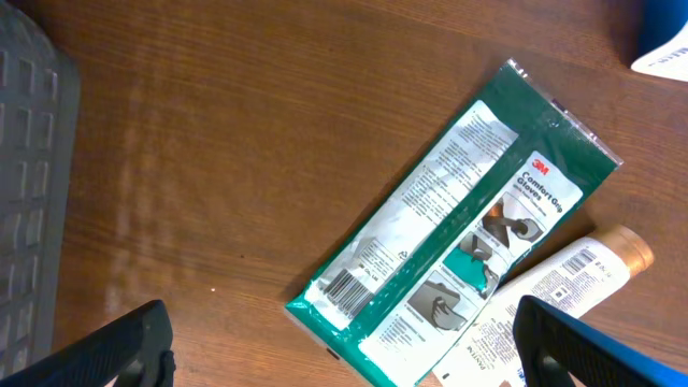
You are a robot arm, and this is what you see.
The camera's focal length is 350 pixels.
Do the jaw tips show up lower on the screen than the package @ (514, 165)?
Yes.

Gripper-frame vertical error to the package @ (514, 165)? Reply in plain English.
Move the gripper 0.044 meters down.

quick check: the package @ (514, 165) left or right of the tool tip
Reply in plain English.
Pretty sure it's right.

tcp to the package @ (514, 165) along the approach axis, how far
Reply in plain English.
Something like 0.228 meters.

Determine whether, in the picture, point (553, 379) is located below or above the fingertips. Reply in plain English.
In the picture, point (553, 379) is below the fingertips.

